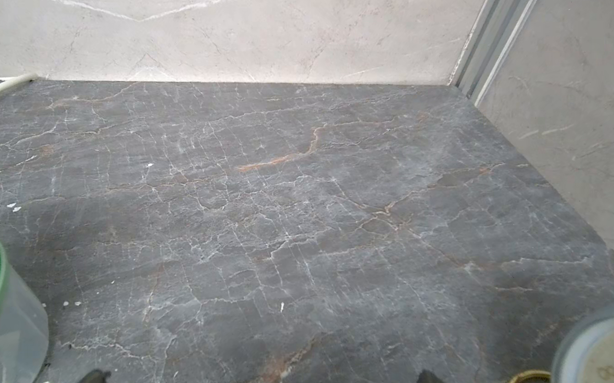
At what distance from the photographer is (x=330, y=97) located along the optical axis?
1.303 feet

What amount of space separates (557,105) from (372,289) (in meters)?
0.325

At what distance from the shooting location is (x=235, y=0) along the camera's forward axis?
1.191ft

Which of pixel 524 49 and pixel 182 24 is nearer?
pixel 182 24

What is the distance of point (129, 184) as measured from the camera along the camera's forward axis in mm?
250

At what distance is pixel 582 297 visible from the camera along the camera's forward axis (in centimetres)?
23.4

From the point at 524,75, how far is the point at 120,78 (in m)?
0.514

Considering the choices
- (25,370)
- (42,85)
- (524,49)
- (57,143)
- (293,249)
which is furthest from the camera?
(524,49)

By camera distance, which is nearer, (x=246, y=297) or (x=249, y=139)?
(x=246, y=297)

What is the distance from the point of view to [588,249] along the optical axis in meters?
0.268

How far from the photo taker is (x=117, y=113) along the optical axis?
322 millimetres

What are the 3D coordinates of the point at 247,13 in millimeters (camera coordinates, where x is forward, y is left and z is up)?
(373, 74, 199)

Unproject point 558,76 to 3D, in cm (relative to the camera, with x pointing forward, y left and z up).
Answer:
(39.0, -27.3, 11.7)

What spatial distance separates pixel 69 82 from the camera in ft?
1.168

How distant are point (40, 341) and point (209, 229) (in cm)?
11.8

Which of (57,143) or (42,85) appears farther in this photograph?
(42,85)

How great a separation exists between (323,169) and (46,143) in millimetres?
271

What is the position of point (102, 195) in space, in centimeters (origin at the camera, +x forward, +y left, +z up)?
(23.7, 17.2, -0.3)

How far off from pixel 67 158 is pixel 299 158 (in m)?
0.220

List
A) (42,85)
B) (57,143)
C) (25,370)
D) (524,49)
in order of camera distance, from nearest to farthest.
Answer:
(25,370)
(57,143)
(42,85)
(524,49)

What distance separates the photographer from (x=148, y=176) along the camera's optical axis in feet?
0.853

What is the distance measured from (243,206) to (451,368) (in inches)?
6.77

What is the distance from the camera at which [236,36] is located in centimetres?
38.5
